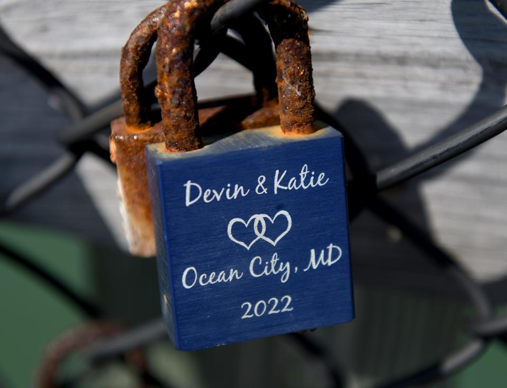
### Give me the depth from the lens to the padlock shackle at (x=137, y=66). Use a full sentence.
The padlock shackle at (x=137, y=66) lies at roughly 19.4 cm from the camera.

